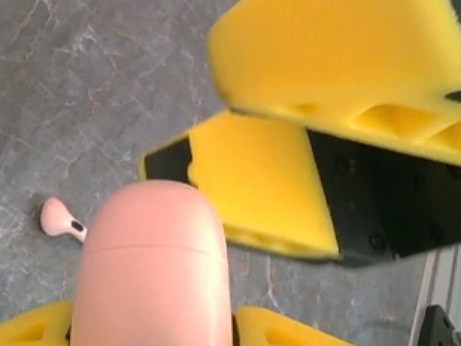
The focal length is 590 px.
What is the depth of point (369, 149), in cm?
18.8
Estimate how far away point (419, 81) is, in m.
0.083
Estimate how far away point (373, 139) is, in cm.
10.0
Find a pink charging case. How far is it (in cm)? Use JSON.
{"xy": [154, 269], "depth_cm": 6.8}
